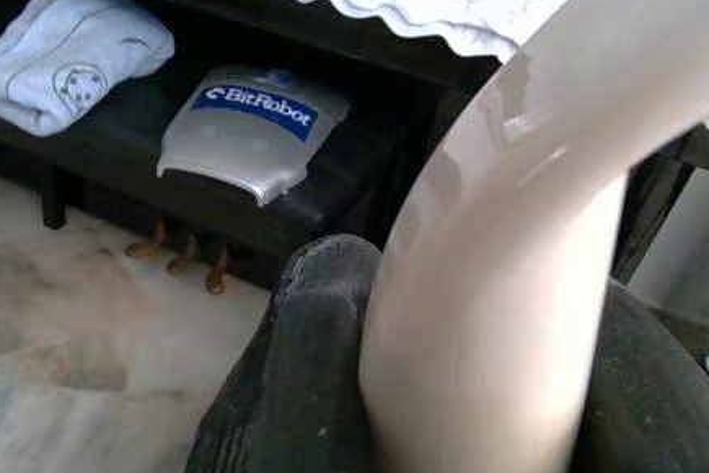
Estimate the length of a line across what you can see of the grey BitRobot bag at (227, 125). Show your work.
Real size ≈ 16.9 cm
Edges: (179, 111), (316, 153)
Apparent size = √((316 - 179)² + (153 - 111)²) = 143 px
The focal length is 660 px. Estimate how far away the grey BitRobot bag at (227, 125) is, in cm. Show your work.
Distance = focal length · real size / apparent size = 660 · 16.9 / 143 = 78.0 cm
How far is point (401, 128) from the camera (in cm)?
86.8
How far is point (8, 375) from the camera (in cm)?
100.3
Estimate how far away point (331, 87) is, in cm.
83.1
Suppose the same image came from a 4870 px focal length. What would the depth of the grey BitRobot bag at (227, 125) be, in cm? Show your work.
Distance = focal length · real size / apparent size = 4870 · 16.9 / 143 = 575.5 cm
